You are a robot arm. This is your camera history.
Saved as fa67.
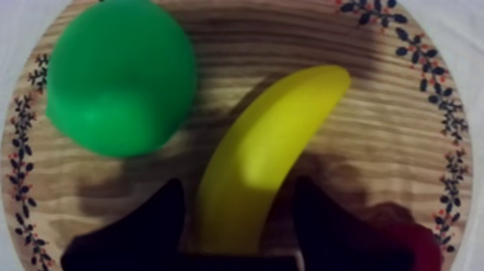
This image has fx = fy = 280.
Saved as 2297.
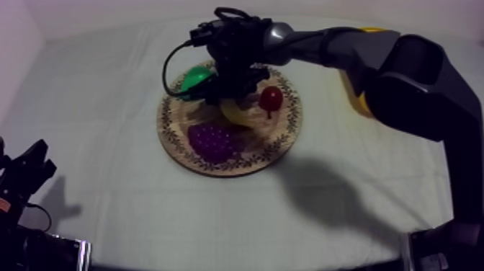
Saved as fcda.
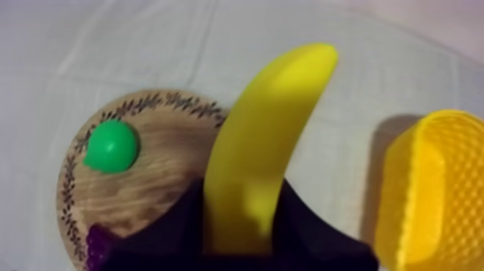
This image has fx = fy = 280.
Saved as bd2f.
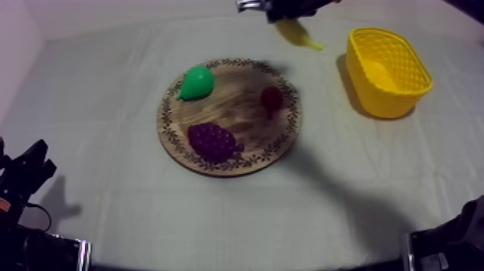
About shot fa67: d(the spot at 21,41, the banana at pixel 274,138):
17 cm
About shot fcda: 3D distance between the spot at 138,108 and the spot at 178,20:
15 cm
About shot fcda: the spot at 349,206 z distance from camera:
35 cm
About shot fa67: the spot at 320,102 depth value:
11 cm
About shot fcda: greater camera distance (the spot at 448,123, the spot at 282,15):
the spot at 282,15
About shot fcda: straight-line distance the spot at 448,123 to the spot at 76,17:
61 cm
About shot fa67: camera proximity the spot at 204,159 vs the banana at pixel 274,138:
the banana at pixel 274,138
